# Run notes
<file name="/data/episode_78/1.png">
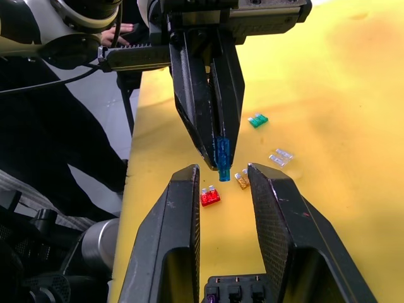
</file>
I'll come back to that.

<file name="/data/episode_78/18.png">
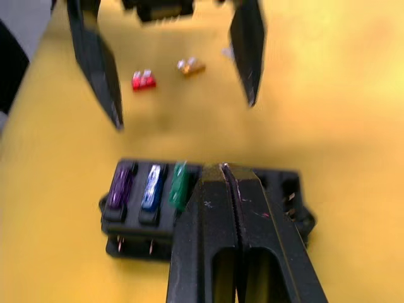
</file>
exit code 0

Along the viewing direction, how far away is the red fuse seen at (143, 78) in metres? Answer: 0.194
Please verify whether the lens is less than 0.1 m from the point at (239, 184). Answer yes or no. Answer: yes
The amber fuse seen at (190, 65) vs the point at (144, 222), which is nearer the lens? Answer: point at (144, 222)
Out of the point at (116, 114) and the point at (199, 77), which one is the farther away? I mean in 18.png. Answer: point at (199, 77)
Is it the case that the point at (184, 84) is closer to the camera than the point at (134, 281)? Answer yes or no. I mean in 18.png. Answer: no
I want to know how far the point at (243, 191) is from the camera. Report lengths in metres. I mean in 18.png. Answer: 0.070
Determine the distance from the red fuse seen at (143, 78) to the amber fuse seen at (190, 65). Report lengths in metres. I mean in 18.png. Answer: 0.041
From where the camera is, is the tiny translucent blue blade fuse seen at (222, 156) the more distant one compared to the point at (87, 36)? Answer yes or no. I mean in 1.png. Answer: no
